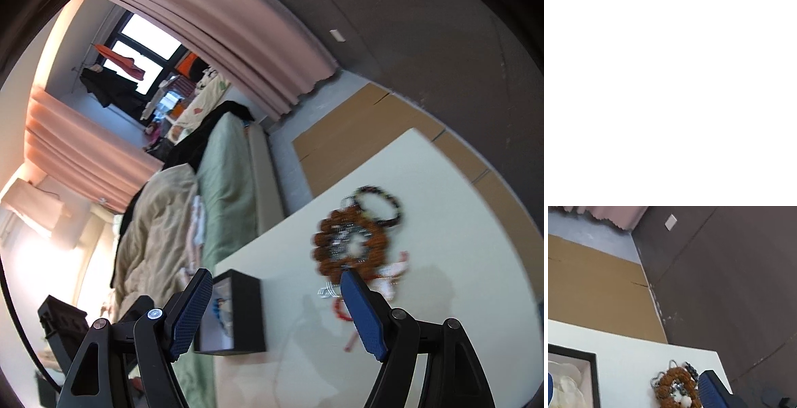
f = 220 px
<question>Guess how far the cream table located at 644,350 is from the lens. Round it.</question>
<answer>Approximately 35 cm.</answer>
<question>Depth ordering question: point 700,269 in front of point 579,320 relative to the camera?</question>
<answer>No.</answer>
<question>What is the Euclidean distance between the cream table located at 644,350 and point 730,358? Round it.</question>
<answer>Approximately 57 cm.</answer>
<question>Distance from the dark wall panel located at 766,243 to point 742,216? Round it.</question>
<answer>Approximately 20 cm.</answer>
<question>What's the camera depth reading for the dark wall panel located at 766,243? Round it.</question>
<answer>Approximately 82 cm.</answer>
<question>Depth estimate for point 742,216, please. Round it.</question>
<answer>Approximately 93 cm.</answer>
<question>what depth is point 701,352 at
Round it.</question>
<answer>Approximately 44 cm.</answer>
<question>What distance is point 558,287 from the camera at? Round it.</question>
<answer>Approximately 90 cm.</answer>
